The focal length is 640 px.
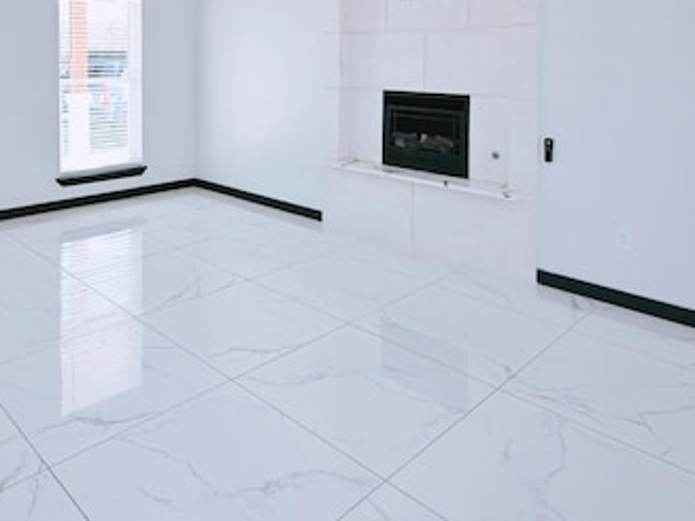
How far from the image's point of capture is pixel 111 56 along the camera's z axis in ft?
19.9

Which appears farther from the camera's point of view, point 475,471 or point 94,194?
point 94,194

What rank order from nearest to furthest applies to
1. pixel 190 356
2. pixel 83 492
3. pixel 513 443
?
pixel 83 492 < pixel 513 443 < pixel 190 356

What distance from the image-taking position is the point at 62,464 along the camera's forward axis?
2315mm

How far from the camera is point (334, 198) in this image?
5.66 m

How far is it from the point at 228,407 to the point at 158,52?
15.9ft

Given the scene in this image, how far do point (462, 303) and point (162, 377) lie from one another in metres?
2.00

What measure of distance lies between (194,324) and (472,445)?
1659 mm

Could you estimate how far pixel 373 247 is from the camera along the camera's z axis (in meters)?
5.26

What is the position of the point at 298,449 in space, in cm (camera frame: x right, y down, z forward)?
(-20, 71, 254)

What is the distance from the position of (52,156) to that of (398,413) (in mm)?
4465

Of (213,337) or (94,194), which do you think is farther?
(94,194)

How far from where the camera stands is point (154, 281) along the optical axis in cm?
421

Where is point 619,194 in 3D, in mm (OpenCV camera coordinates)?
(1615, -419, 4107)

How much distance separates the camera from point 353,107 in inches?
219

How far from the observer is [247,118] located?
638 cm

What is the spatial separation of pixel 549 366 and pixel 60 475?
2294 mm

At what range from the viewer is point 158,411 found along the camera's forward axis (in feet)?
8.88

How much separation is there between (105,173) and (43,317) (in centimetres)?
301

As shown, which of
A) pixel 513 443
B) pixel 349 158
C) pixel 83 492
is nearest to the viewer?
pixel 83 492

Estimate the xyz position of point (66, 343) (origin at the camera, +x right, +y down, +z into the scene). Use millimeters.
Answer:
(-1473, 433, 3254)

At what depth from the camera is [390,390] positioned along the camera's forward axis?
3.04 m
